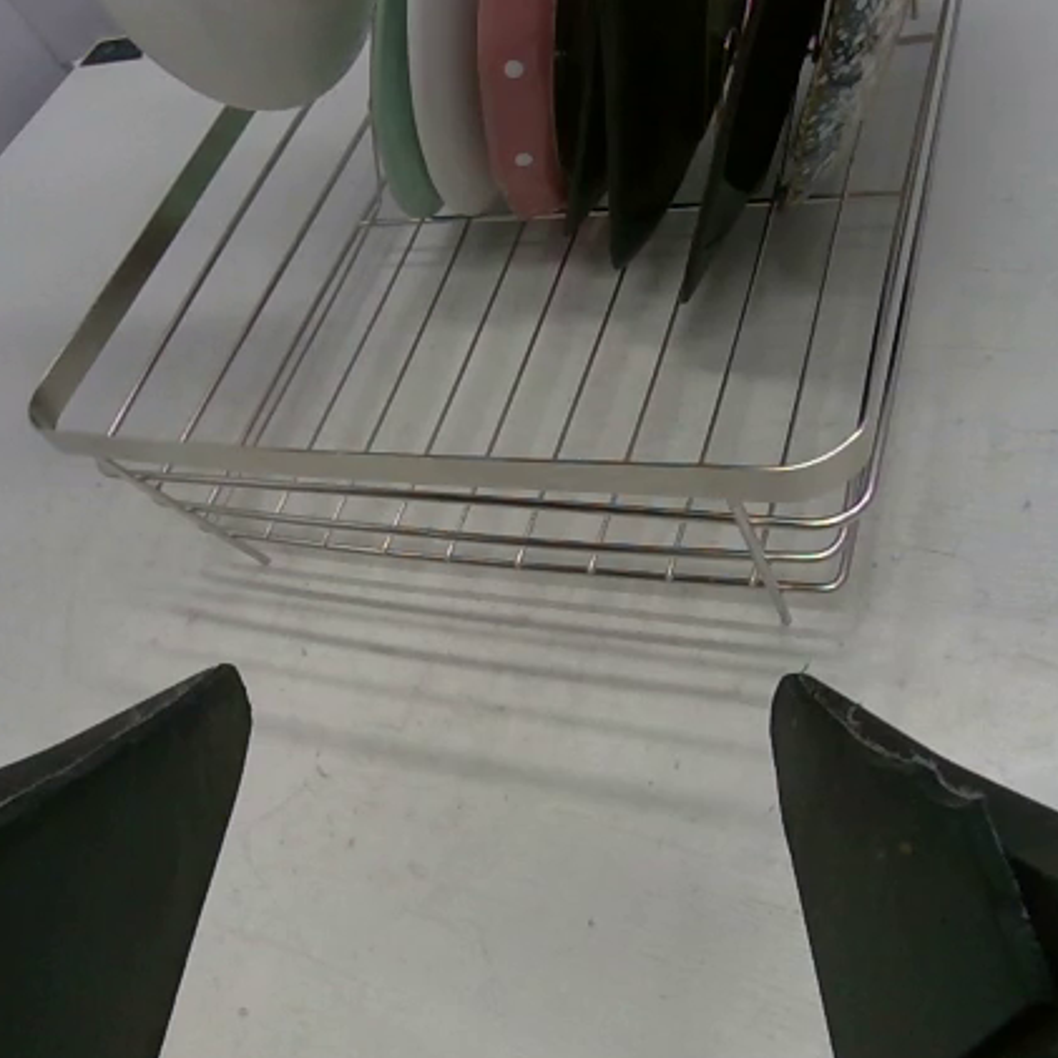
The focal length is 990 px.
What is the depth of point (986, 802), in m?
0.095
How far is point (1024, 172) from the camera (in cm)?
42.1
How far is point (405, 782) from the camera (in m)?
0.363
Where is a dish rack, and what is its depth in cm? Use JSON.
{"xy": [315, 370], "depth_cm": 50.5}
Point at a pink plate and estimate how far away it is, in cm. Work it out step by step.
Pixel: (511, 139)
Edges: (484, 93), (552, 91)
Size in pixels = √((552 - 484)² + (93 - 91)²) = 68 px
Physical size ≈ 2.6 cm
Distance = focal length · physical size / size in pixels = 990 · 2.6 / 68 = 37.9 cm
